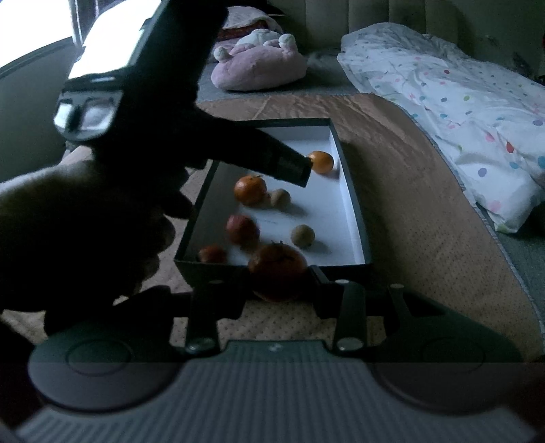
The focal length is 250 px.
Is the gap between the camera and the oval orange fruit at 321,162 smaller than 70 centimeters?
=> Yes.
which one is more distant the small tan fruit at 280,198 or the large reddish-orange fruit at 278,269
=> The small tan fruit.
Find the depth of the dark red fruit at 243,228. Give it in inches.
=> 10.3 inches.
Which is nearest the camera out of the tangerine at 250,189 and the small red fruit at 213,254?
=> The small red fruit.
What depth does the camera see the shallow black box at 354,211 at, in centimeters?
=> 26.2 centimeters.
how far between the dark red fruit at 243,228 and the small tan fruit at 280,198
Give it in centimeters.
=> 6.8 centimeters.
